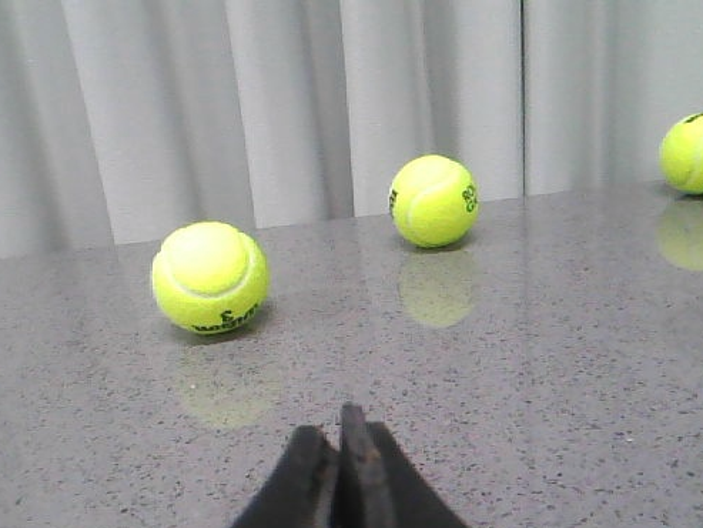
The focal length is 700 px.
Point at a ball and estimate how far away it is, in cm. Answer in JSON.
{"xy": [431, 193], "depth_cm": 51.9}
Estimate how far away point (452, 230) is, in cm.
52.7
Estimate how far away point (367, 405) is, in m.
0.334
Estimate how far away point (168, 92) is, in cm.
64.3
